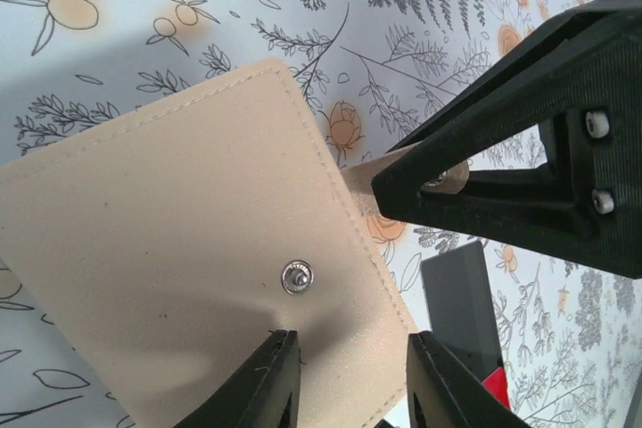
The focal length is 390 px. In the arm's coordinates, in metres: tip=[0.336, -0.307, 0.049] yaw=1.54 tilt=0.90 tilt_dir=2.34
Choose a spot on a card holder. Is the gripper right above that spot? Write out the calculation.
Card holder: at (150, 220)
Spot straight below the gripper: (329, 347)
Error right in the picture ≈ -0.044 m
Error up in the picture ≈ 0.032 m
Picture right, in the arm's axes = (cos(yaw), sin(yaw)) = (cos(1.54), sin(1.54)) = (0.031, 1.000)
Picture up, in the arm's axes = (-sin(yaw), cos(yaw)) = (-1.000, 0.031)
Move = error right × picture right + error up × picture up = -0.044 × (0.031, 1.000) + 0.032 × (-1.000, 0.031) = (-0.033, -0.043) m
New position = tip + move = (0.336, -0.307) + (-0.033, -0.043) = (0.303, -0.350) m
Distance to move = √((-0.033)² + (-0.043)²) = 0.054 m
Lined up (within 0.02 m)? 0.054 ≥ 0.02, so no
